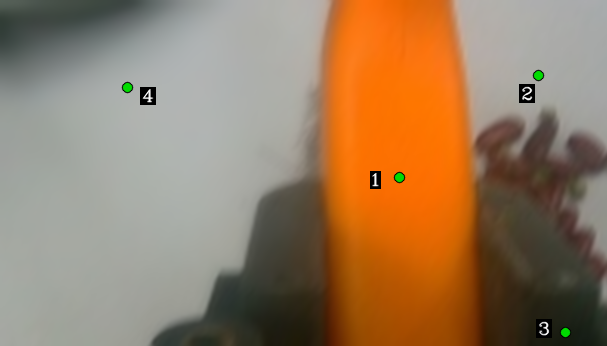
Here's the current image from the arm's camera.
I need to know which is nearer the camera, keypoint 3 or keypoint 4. keypoint 3
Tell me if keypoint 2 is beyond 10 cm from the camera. Yep.
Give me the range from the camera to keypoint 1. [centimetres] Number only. 8.0
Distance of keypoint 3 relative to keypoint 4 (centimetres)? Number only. 24.4
